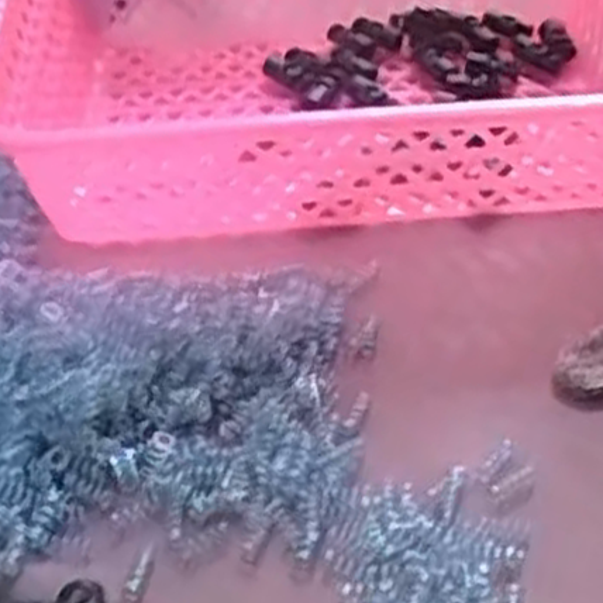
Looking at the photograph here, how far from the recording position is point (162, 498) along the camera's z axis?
0.378m

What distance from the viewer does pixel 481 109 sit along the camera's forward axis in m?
0.402

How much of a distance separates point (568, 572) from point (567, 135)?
0.542 feet

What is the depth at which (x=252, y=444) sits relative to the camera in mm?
390

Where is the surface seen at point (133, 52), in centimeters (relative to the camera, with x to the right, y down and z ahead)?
(-8.8, -13.0, 58.0)

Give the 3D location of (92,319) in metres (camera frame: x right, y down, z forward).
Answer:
(-0.076, 0.006, 0.410)

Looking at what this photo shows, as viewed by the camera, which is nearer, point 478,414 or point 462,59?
point 478,414

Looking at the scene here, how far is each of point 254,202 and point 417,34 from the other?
0.167 metres

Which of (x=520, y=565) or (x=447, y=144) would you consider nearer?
(x=520, y=565)

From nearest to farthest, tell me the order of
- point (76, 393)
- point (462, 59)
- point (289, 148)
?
point (76, 393), point (289, 148), point (462, 59)

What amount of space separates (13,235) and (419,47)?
0.229m

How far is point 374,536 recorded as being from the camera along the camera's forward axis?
0.361 meters

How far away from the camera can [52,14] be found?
1.744 ft

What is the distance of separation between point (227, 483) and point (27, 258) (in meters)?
0.150

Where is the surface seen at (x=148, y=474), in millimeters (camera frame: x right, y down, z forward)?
(-51, 58, 383)

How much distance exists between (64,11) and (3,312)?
20.0 cm

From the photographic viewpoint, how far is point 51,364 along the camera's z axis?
398 mm

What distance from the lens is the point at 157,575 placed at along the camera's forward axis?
1.177 ft

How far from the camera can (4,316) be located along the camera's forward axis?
1.348 feet

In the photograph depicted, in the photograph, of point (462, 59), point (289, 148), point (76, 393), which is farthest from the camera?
point (462, 59)

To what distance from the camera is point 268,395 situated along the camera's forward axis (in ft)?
1.322

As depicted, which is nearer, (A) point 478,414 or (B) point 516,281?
(A) point 478,414

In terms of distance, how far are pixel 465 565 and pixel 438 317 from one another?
0.388 feet
